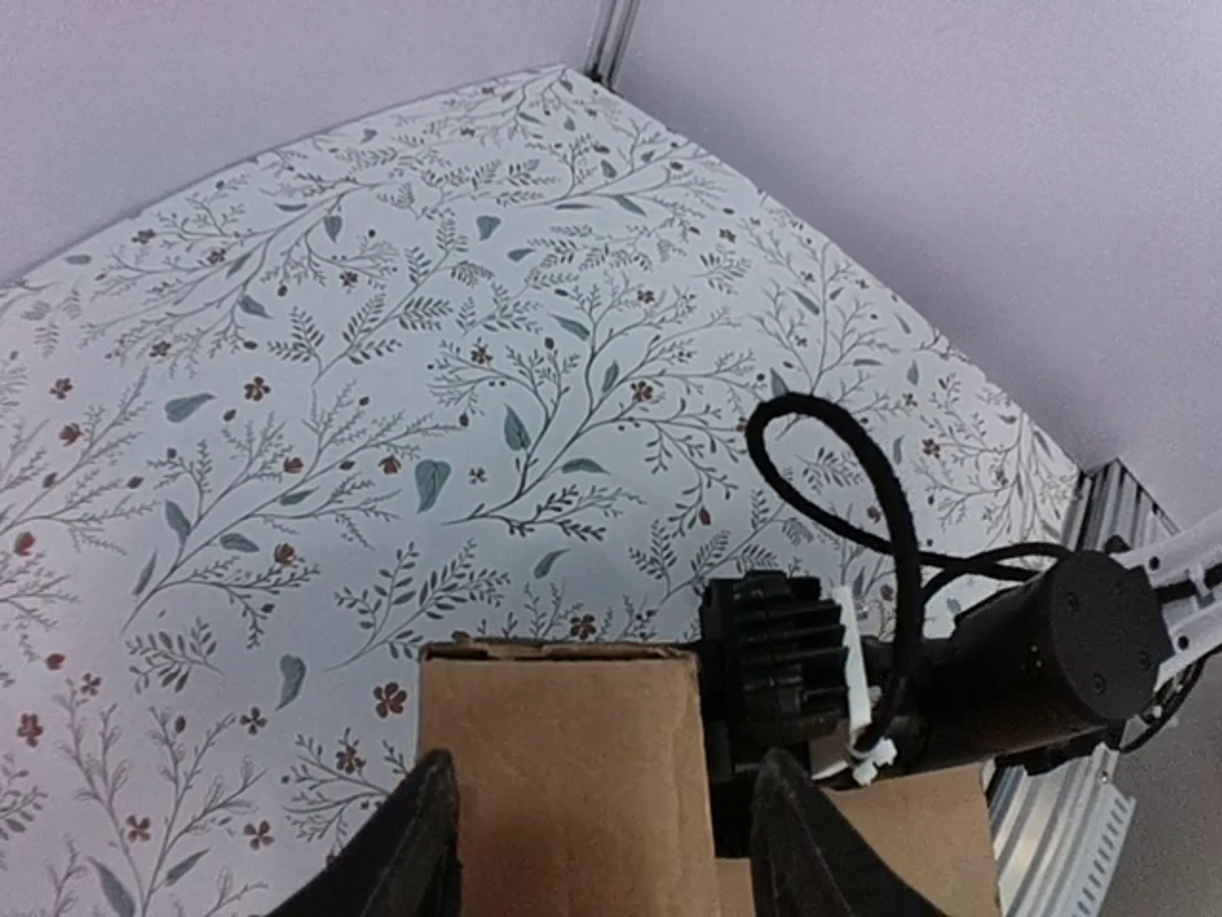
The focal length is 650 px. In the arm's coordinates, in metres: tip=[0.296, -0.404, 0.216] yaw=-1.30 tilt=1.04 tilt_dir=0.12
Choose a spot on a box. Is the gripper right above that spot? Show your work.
Box: at (575, 740)
Going straight down, the gripper lands at: (568, 797)
Gap right in the image ~ 0.001 m
Gap up in the image ~ 0.011 m
Image right, in the arm's axes = (cos(yaw), sin(yaw)) = (cos(-1.30), sin(-1.30)) = (0.267, -0.964)
Image up, in the arm's axes = (-sin(yaw), cos(yaw)) = (0.964, 0.267)
Move = gap right * image right + gap up * image up = 0.001 * (0.267, -0.964) + 0.011 * (0.964, 0.267) = (0.011, 0.002) m
New position = tip + move = (0.296, -0.404) + (0.011, 0.002) = (0.307, -0.402) m
Length of the move = sqrt(0.011**2 + 0.002**2) = 0.011 m
Lined up (within 0.02 m)? 0.011 < 0.02, so yes
